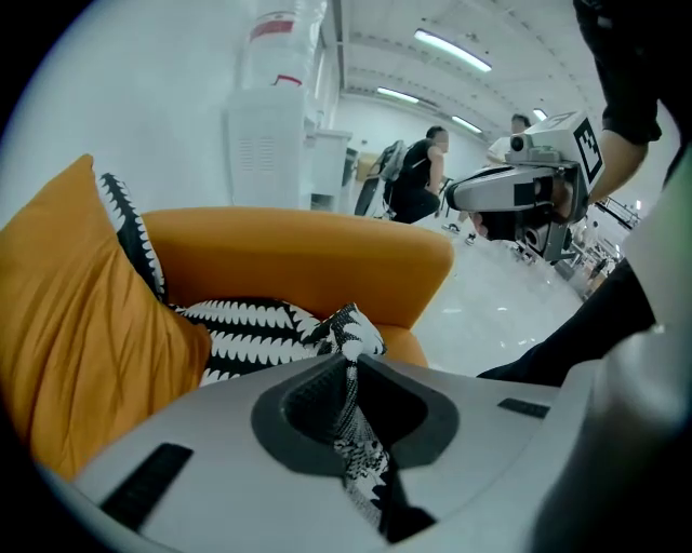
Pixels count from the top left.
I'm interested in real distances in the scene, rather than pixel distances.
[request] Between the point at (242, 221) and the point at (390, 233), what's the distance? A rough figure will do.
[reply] Close to 22 centimeters.
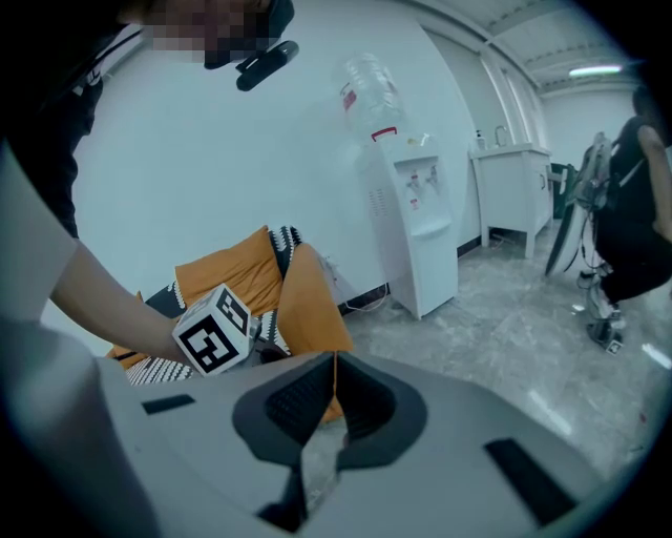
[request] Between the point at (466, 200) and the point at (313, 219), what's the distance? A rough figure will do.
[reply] Close to 117 centimeters.
